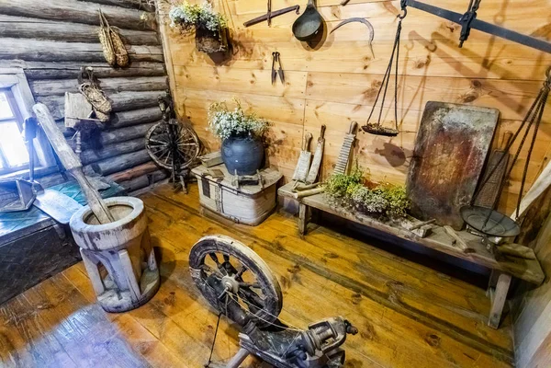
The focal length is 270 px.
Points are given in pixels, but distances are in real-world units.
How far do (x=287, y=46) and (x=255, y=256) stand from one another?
178cm

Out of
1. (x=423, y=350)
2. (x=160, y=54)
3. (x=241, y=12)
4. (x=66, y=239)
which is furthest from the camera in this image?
(x=160, y=54)

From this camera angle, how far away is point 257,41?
7.86ft

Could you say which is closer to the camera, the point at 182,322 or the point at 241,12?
the point at 182,322

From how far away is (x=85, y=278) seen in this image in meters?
1.94

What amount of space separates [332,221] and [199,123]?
6.47 ft

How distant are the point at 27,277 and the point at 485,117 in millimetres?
3115

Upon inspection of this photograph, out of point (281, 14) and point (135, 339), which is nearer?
point (135, 339)

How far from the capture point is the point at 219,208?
2637mm

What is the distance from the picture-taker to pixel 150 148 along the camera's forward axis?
3105 mm

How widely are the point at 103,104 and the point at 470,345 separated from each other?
3396 millimetres

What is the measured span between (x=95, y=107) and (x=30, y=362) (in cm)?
208

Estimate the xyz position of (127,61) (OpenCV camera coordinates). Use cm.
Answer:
(-152, -125, 275)

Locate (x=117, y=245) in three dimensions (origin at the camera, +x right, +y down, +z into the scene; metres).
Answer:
(-0.87, 0.34, 1.48)

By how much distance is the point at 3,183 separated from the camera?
2.15 m

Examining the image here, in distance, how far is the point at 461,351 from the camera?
57.6 inches

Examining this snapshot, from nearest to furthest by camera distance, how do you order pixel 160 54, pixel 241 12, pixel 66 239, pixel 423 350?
pixel 423 350, pixel 66 239, pixel 241 12, pixel 160 54

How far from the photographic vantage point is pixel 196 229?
2.49 m

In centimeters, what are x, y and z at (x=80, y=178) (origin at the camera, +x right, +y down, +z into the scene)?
(-122, -4, 168)

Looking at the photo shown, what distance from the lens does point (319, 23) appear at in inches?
77.9

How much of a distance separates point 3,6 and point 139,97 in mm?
1153

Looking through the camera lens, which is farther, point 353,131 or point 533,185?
point 353,131

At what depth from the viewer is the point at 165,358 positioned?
1428mm
